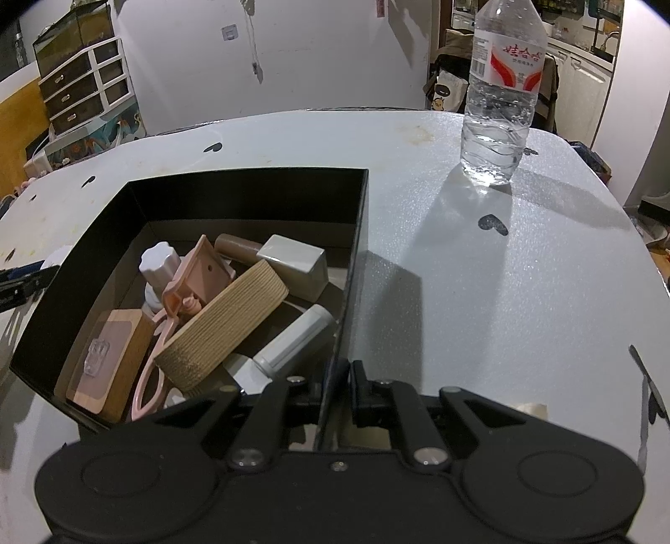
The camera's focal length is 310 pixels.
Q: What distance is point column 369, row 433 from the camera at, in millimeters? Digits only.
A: 139
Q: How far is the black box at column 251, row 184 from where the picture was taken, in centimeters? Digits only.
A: 19.4
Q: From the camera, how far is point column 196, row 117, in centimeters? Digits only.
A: 97.4
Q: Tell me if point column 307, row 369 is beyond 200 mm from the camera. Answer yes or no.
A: no
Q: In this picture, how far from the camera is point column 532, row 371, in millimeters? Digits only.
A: 160
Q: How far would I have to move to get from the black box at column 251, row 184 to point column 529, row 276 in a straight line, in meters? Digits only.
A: 0.210
